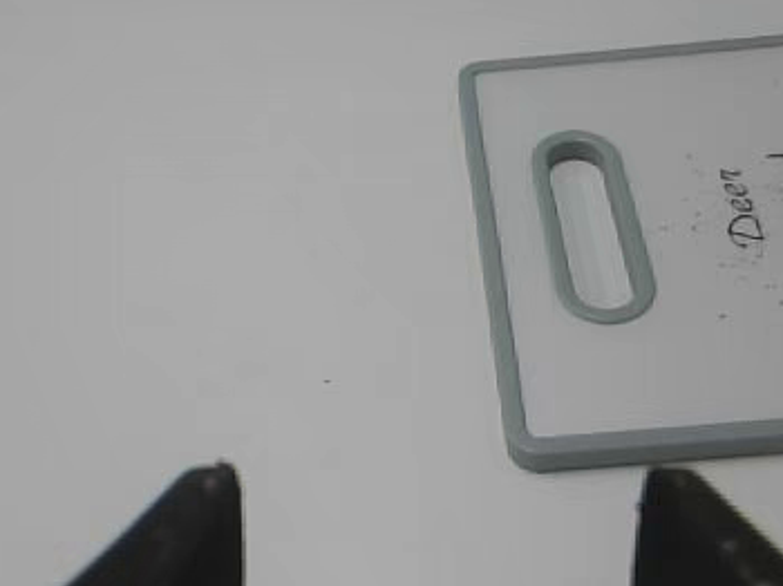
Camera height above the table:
34.8cm
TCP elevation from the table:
23.7cm
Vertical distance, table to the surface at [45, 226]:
0.0cm
